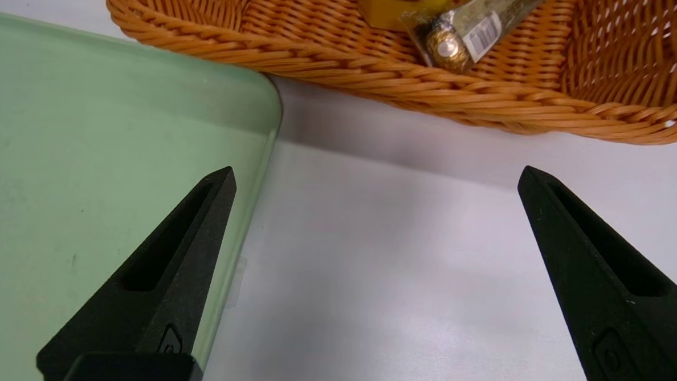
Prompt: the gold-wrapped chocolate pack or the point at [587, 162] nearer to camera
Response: gold-wrapped chocolate pack

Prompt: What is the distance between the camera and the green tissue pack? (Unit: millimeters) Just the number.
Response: not in view

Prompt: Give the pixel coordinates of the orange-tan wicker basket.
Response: [375, 72]

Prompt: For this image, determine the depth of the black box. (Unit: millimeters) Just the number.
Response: not in this picture

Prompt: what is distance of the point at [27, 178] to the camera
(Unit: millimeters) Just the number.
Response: 259

